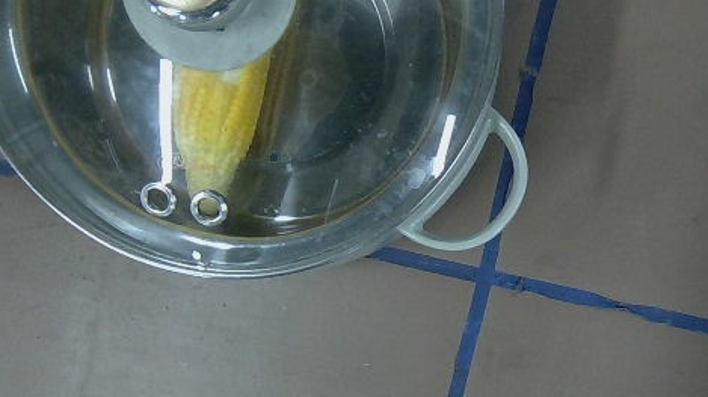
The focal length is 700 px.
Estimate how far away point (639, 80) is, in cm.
43.9
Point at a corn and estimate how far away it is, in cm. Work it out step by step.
Location: (216, 107)
Edges: (173, 122), (255, 125)
Size in pixels = sqrt((255 - 173)**2 + (125 - 122)**2) = 82 px
Actual size ~ 4.1 cm
Depth = focal length * actual size / size in pixels = 700 * 4.1 / 82 = 35.0 cm
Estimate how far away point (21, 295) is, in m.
0.45
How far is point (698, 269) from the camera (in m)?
0.45
